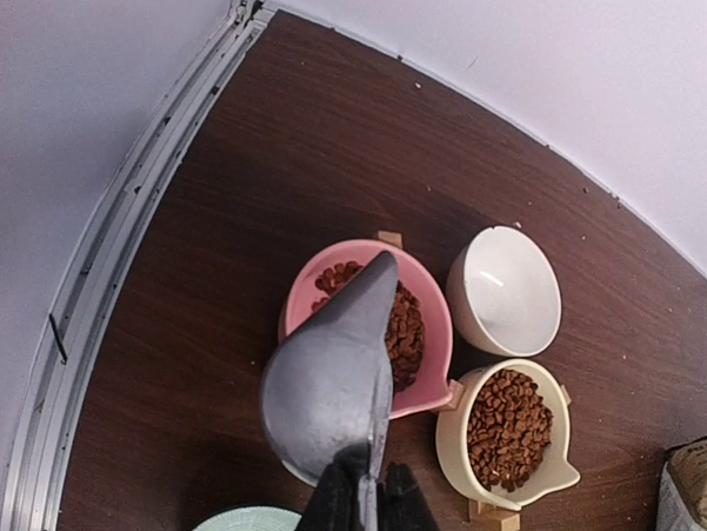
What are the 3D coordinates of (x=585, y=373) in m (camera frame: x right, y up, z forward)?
(0.280, -0.130, 0.410)

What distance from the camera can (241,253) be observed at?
0.307 m

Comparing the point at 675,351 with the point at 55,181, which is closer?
the point at 55,181

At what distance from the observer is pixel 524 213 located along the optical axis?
45.6cm

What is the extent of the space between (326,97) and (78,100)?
0.261m

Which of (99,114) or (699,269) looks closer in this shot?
(99,114)

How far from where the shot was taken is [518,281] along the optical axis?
1.181ft

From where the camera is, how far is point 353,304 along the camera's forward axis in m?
0.109

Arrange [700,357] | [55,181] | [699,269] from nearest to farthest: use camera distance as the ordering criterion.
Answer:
[55,181] < [700,357] < [699,269]

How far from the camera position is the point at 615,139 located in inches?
20.21

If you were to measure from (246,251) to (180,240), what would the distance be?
5.4 centimetres

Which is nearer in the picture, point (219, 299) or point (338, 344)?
point (338, 344)

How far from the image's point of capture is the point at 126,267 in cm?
26.8

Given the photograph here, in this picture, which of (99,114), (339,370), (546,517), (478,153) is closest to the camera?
(339,370)

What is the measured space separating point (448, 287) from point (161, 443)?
0.835 feet

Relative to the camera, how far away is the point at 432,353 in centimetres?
29.2

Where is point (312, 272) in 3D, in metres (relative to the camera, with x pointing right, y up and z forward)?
(-0.028, -0.005, 0.270)

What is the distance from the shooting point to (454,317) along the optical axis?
0.317 metres

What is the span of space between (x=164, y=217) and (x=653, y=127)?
0.663 meters

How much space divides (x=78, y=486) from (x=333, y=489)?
0.248 m

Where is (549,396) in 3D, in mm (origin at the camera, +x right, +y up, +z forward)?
(180, -119, 320)

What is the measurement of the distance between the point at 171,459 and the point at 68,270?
168 mm

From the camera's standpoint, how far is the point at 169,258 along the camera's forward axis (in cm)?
28.3
